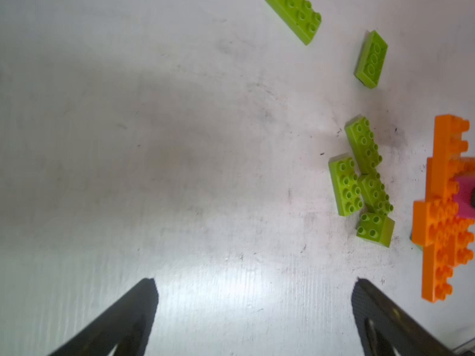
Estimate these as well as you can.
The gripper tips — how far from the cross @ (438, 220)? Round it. 16 cm
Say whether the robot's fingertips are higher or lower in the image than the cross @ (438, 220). lower
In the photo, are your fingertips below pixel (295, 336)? no
